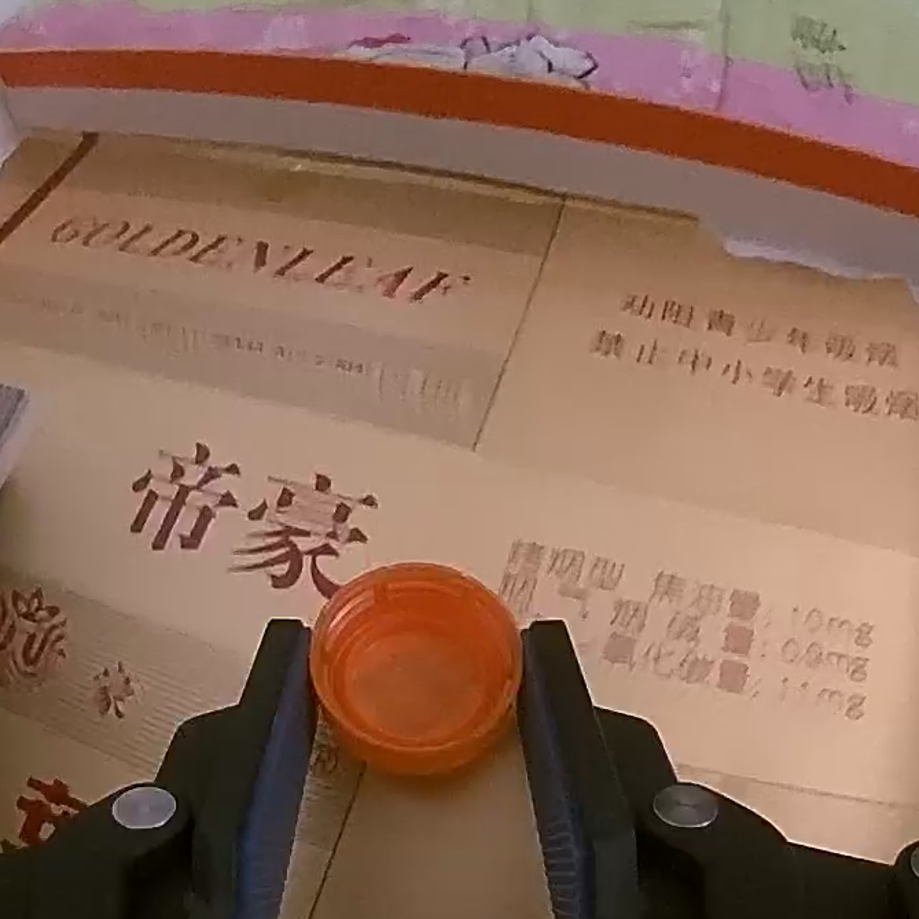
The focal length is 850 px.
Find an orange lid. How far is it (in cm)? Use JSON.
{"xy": [411, 653], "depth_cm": 11.6}
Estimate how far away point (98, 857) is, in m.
0.064
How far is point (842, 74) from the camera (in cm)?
25.1
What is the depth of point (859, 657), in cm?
13.1
